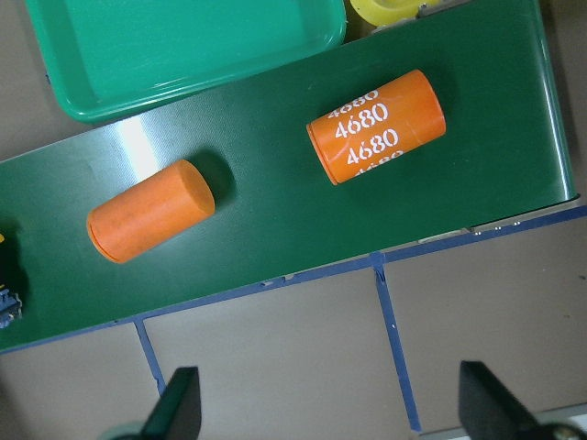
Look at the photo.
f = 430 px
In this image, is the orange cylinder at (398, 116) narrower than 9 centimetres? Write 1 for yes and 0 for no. 1
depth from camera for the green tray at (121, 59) approx. 37.6 centimetres
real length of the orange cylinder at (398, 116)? approx. 7.7 centimetres
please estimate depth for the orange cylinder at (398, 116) approx. 25.1 centimetres
